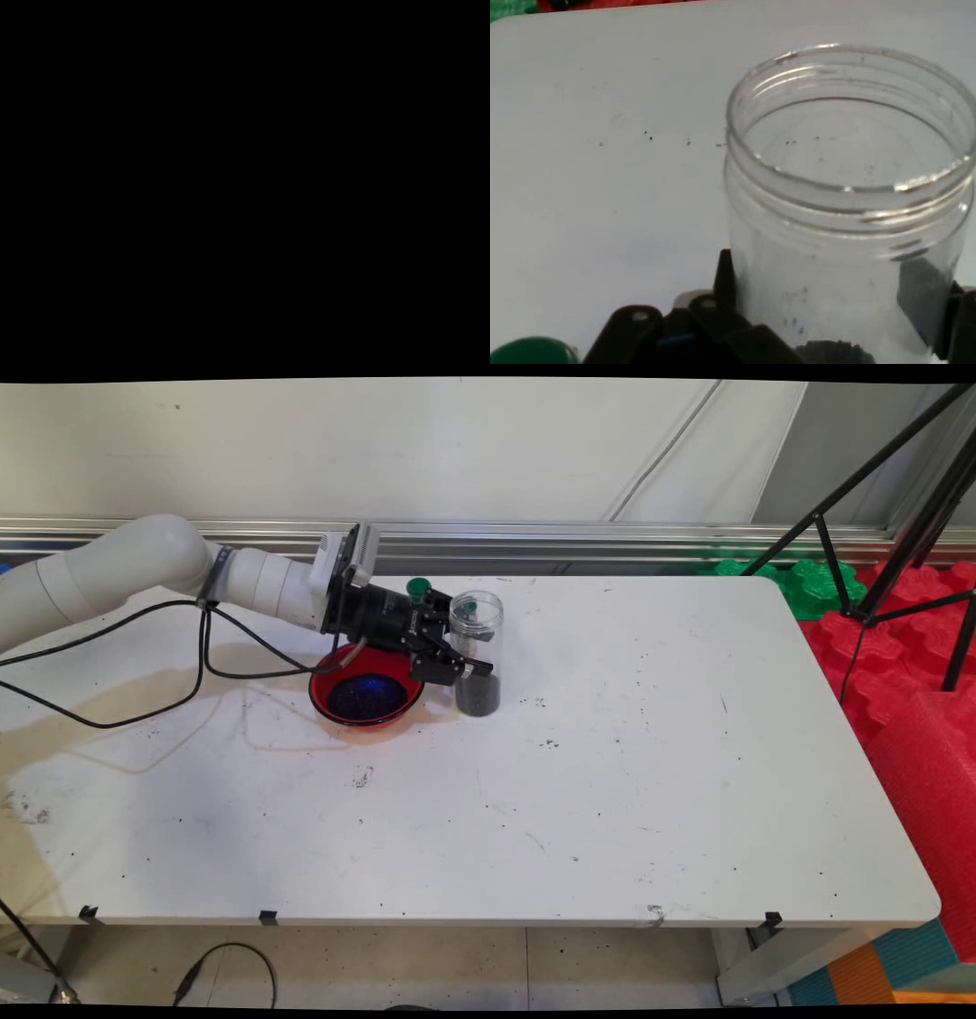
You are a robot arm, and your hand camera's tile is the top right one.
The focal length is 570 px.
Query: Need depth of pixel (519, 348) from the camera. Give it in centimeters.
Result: 18.4
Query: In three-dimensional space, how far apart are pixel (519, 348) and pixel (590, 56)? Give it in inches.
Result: 17.0
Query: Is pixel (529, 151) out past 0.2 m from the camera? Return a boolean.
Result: True
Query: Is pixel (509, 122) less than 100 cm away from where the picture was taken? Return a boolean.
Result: True
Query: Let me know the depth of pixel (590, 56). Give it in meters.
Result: 0.570
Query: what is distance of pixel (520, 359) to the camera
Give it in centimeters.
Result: 18.0
